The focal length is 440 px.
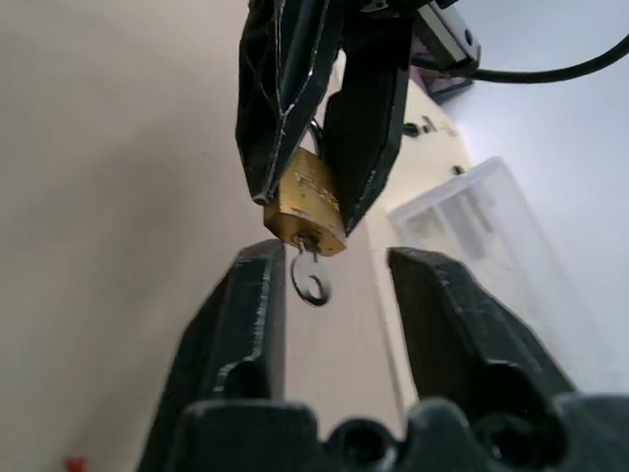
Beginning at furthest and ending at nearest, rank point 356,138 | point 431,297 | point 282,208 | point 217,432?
point 356,138, point 282,208, point 431,297, point 217,432

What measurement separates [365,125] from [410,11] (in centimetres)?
3.6

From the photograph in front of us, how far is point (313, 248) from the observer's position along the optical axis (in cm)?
11.6

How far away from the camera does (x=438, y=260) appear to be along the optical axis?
0.288 ft

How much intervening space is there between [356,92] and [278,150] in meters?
0.06

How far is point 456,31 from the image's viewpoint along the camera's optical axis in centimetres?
13.6

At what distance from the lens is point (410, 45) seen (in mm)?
138

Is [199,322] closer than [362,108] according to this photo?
Yes

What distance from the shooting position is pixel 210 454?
2.05 inches

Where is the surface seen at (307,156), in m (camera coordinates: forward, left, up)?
(0.127, 0.002, 0.023)

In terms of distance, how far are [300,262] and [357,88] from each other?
0.07 m

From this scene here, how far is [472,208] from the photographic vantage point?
0.39 m

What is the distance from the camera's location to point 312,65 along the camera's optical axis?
0.354ft

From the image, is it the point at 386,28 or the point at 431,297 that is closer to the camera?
the point at 431,297

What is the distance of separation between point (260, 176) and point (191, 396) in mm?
55

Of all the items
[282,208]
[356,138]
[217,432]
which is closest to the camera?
[217,432]

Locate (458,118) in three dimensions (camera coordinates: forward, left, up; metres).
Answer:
(0.780, -0.258, 0.212)

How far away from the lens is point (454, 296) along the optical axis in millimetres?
73

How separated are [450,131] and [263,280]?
736 mm

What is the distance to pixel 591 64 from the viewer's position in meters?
0.18

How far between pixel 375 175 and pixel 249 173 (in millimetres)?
40

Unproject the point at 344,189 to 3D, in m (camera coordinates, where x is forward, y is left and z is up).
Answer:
(0.130, -0.009, 0.014)

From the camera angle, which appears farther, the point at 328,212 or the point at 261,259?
the point at 328,212
